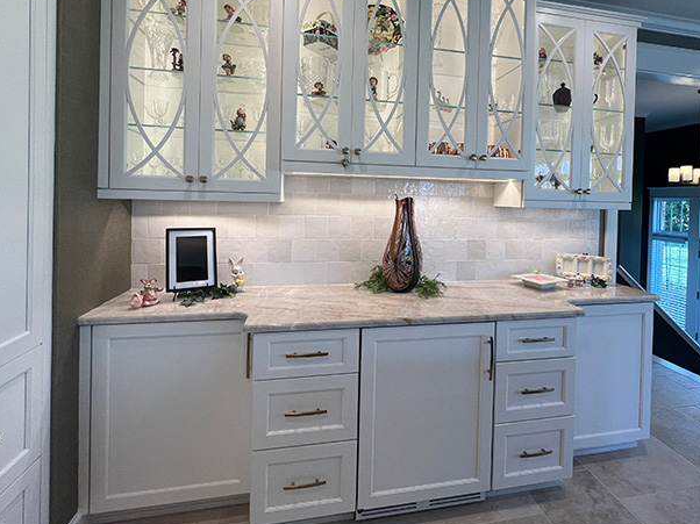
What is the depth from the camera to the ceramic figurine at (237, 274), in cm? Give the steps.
Edge pixels: (235, 260), (239, 292)
True size across the line of sight ≈ 17.0 cm
Apparent size = √((239 − 235)² + (292 − 260)²) = 32 px
Focal length ≈ 420 px
Depth = focal length × true size ÷ apparent size = 420 × 17.0 ÷ 32 = 223.1 cm
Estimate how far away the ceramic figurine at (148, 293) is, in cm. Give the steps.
Edge pixels: (129, 300), (160, 300)
True size across the line of sight ≈ 14.0 cm
Apparent size = 160 − 129 = 31 px
Depth = focal length × true size ÷ apparent size = 420 × 14.0 ÷ 31 = 189.7 cm
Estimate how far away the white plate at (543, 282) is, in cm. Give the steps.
Edge pixels: (513, 277), (567, 282)
True size across the line of sight ≈ 31.9 cm
Apparent size = √((567 − 513)² + (282 − 277)²) = 54 px
Depth = focal length × true size ÷ apparent size = 420 × 31.9 ÷ 54 = 248.1 cm
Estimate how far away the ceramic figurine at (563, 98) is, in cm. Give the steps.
Edge pixels: (561, 82), (563, 112)
True size across the line of sight ≈ 17.8 cm
Apparent size = √((563 − 561)² + (112 − 82)²) = 30 px
Depth = focal length × true size ÷ apparent size = 420 × 17.8 ÷ 30 = 249.2 cm
